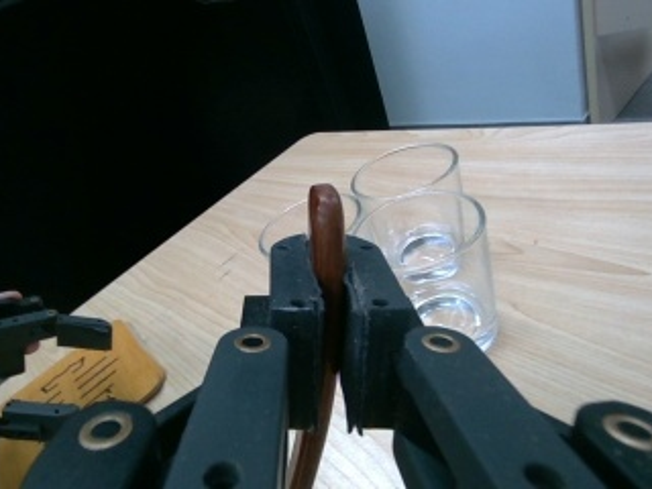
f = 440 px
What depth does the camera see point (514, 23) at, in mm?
Maybe 1409 millimetres.
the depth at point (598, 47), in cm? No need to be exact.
About 135 centimetres.
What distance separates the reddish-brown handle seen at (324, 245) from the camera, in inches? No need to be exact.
Depth: 4 inches.
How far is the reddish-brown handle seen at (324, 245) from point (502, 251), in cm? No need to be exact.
That's roughly 28 centimetres.
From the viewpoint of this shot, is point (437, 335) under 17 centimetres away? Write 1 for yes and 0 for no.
1
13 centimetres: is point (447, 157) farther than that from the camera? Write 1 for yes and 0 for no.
1
